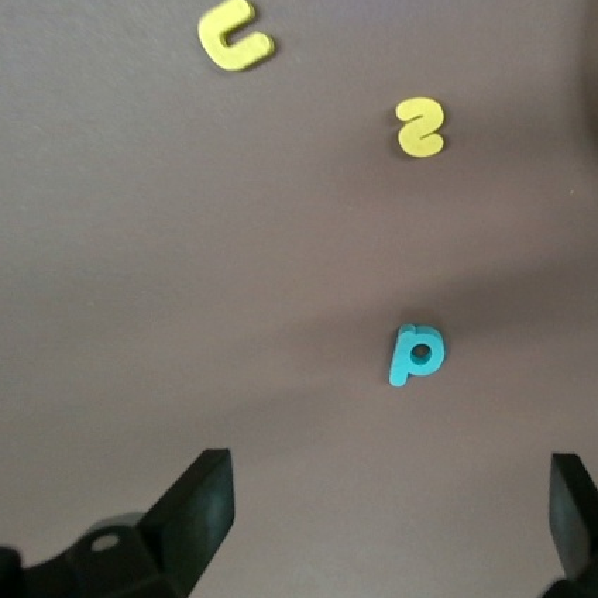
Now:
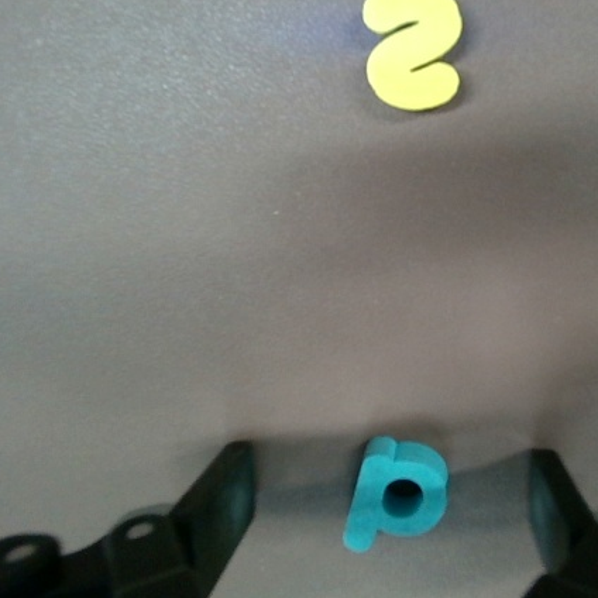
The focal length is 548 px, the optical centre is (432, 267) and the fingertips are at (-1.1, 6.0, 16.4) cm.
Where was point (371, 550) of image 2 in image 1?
[406, 385]
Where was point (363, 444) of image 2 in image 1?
[396, 330]
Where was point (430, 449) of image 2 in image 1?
[433, 328]
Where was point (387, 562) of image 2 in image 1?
[412, 393]
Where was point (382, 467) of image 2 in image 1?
[409, 338]
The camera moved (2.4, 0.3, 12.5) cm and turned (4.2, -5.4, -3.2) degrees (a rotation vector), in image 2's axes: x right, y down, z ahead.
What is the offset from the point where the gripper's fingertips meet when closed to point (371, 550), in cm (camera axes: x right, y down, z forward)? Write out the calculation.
Same point in image 1: (406, 385)
Lens distortion: small
Without the rotation = (406, 385) rotated by (-4.2, 5.4, 3.2) degrees = (450, 427)
Shift in y = 427 - 550 = -123 px
Pixels from centre = 427 - 267 = 160 px
Depth = (focal length * move down - pixels from centre * move ahead) / shift = (548 * 0.3 - 160 * 12.5) / (-123) = (164.4 - 2000) / (-123) = -1835.6 / (-123) = 14.9 cm
Right of the camera = (x - centre x) * depth / focal length = (371 - 432) * 14.9 / 548 = -1.7 cm
Down from the camera = (y - centre y) * depth / focal length = (550 - 267) * 14.9 / 548 = 7.7 cm
Offset = (right, down, depth) - fingertips = (-1.7, 7.7, 14.9) - (-1.1, 6.0, 16.4) = (-0.6, 1.7, -1.5) cm
If I closed now, would that point be between the fingertips? maybe
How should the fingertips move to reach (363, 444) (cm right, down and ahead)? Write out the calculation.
Same point in image 1: (396, 330)
Lens distortion: small
Without the rotation = (396, 330) rotated by (-4.2, 5.4, 3.2) degrees = (443, 370)
Shift in x = 443 - 363 = 80 px
Pixels from centre = 443 - 432 = 11 px
Depth = (focal length * move right - pixels from centre * move ahead) / shift = (548 * 2.4 - 11 * 12.5) / 80 = (1315.2 - 137.5) / 80 = 1177.7 / 80 = 14.7 cm
Right of the camera = (x - centre x) * depth / focal length = (363 - 432) * 14.7 / 548 = -1.9 cm
Down from the camera = (y - centre y) * depth / focal length = (444 - 267) * 14.7 / 548 = 4.7 cm
Offset = (right, down, depth) - fingertips = (-1.9, 4.7, 14.7) - (-1.1, 6.0, 16.4) = (-0.8, -1.3, -1.7) cm
If I closed now, would that point be between the fingertips? maybe
